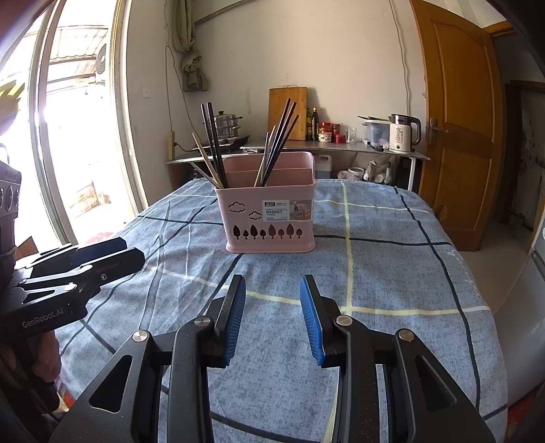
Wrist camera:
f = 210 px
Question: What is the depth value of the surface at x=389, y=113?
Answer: About 124.1 cm.

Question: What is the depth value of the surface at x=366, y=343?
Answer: About 6.2 cm.

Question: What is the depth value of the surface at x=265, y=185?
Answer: About 29.4 cm.

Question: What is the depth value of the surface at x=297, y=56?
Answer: About 121.8 cm.

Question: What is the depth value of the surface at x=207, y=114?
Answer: About 27.6 cm.

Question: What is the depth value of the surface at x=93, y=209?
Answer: About 278.8 cm.

